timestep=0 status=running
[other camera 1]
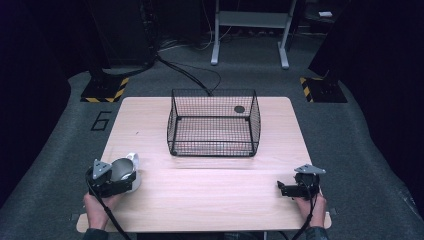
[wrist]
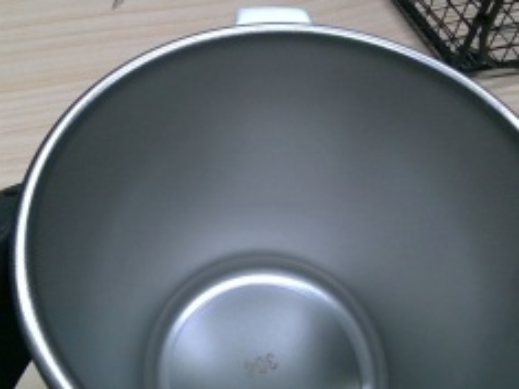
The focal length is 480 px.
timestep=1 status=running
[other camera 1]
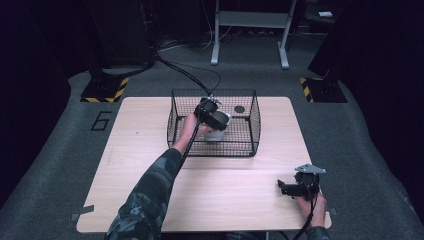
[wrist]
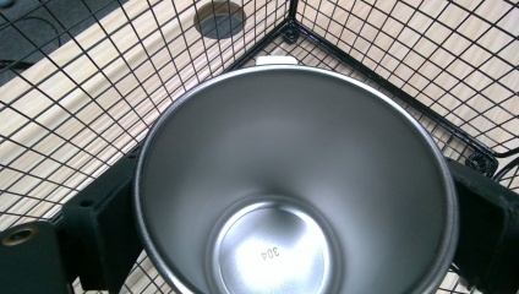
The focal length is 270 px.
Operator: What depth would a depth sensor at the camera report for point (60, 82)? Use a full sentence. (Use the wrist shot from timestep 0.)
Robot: The picture puts point (60, 82) at a depth of 25.0 centimetres.
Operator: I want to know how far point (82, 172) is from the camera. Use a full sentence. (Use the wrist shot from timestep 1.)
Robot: The depth of point (82, 172) is 21.5 centimetres.
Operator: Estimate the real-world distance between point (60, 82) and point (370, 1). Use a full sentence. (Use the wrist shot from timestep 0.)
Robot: Point (60, 82) and point (370, 1) sit about 19.8 centimetres from each other.
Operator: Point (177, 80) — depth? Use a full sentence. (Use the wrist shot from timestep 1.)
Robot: Point (177, 80) lies at roughly 24.1 centimetres from the camera.
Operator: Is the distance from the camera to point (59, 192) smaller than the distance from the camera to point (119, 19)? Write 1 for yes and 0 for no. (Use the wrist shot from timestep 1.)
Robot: 1
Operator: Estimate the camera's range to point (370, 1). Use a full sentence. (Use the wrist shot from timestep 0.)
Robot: The z-distance from the camera to point (370, 1) is 30.8 centimetres.
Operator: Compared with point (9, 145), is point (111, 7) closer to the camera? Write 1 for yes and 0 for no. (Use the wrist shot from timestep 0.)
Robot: 0
